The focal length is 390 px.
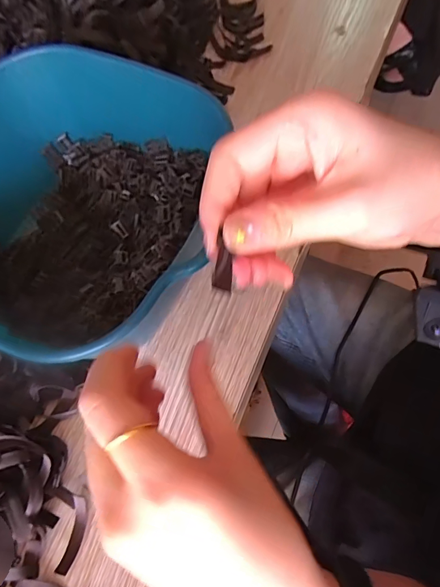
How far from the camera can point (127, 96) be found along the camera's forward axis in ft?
1.138

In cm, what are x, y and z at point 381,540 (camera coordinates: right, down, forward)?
(15.0, 22.8, 30.0)

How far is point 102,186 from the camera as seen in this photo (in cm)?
36.7

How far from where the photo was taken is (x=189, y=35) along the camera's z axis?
18.17 inches

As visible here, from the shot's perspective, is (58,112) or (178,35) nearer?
(58,112)

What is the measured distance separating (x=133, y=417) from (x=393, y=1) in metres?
0.517

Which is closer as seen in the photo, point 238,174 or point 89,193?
point 238,174

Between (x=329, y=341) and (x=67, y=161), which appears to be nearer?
(x=67, y=161)

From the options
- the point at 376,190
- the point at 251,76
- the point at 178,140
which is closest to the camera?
the point at 376,190

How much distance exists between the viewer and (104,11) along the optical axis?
1.401ft

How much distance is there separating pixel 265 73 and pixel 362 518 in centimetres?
43.5

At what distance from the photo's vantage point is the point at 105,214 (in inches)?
13.79

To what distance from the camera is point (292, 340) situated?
0.544 meters

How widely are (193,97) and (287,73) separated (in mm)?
174

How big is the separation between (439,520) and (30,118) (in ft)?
1.539

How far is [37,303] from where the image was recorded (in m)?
0.314

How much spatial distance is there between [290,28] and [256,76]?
6.5 centimetres

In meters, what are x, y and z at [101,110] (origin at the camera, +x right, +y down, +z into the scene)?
(-0.088, -0.129, 0.366)

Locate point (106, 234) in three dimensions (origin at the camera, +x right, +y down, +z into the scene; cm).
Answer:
(-8.6, -3.6, 34.0)

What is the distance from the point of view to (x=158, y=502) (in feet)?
0.361

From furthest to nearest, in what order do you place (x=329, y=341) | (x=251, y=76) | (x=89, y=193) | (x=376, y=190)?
(x=329, y=341) → (x=251, y=76) → (x=89, y=193) → (x=376, y=190)

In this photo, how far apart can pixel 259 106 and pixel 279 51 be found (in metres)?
0.069

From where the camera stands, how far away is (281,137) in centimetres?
17.8
